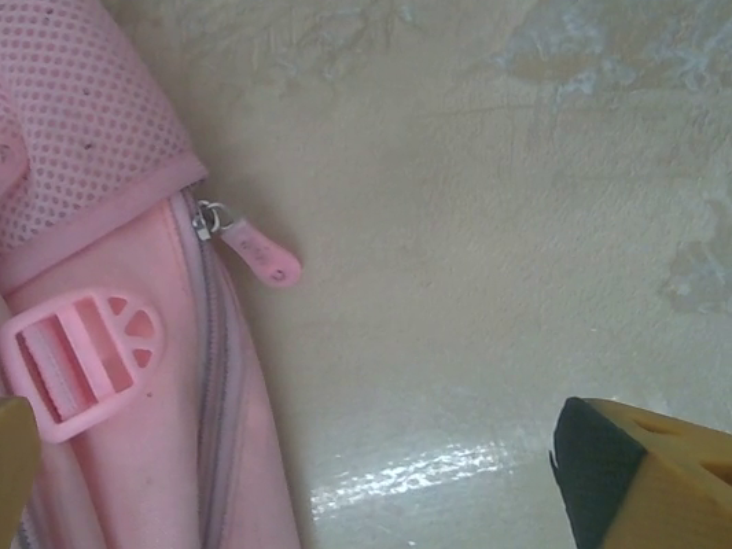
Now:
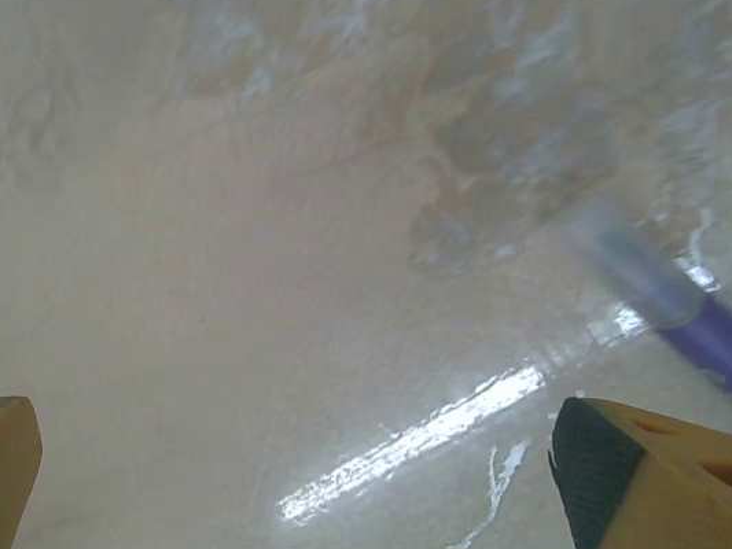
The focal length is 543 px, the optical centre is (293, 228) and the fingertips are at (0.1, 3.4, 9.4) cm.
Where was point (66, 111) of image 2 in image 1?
[371, 45]
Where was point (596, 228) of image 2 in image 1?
out of view
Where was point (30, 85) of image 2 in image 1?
[343, 9]
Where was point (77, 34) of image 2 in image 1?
out of view
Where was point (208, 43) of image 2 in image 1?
[547, 32]
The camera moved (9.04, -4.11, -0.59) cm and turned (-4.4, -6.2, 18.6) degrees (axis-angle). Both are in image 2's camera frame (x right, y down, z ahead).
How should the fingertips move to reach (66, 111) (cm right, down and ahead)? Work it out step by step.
Same point in image 1: (371, 45)
Lens distortion: small
Without the rotation = (371, 45) rotated by (4.4, 6.2, -18.6) degrees = (361, -31)
Disparity in x = 361 - 66 = 295 px
Pixels from centre = 361 - 293 = 68 px
Depth = (focal length * move right - pixels from centre * move ahead) / disparity = (543 * 9.04 - 68 * (-0.59)) / 295 = (4908.72 - (-40.12)) / 295 = 4948.84 / 295 = 16.8 cm
Right of the camera = (x - centre x) * depth / focal length = (66 - 293) * 16.8 / 543 = -7.0 cm
Down from the camera = (y - centre y) * depth / focal length = (111 - 228) * 16.8 / 543 = -3.6 cm
Offset = (right, down, depth) - fingertips = (-7.0, -3.6, 16.8) - (0.1, 3.4, 9.4) = (-7.1, -7.0, 7.4) cm
Between the fingers? no
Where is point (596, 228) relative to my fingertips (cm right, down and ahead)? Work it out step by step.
Same point in image 1: out of view, so can't triangulate
Depth by eye ≈ 13.7 cm
Right of the camera = (x - centre x) * depth / focal length = (596 - 293) * 13.7 / 543 = 7.6 cm
Down from the camera = (y - centre y) * depth / focal length = (228 - 228) * 13.7 / 543 = 0.0 cm
Offset = (right, down, depth) - fingertips = (7.6, 0.0, 13.7) - (0.1, 3.4, 9.4) = (7.5, -3.4, 4.3) cm
Between the fingers? no
